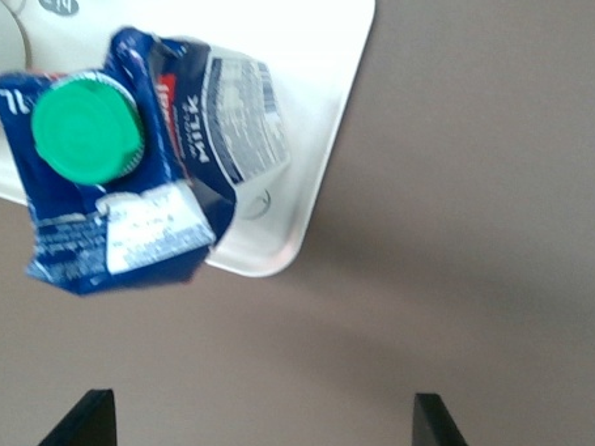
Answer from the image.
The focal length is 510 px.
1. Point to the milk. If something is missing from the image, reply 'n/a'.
<131, 168>
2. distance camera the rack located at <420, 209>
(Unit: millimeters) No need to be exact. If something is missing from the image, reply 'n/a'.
n/a
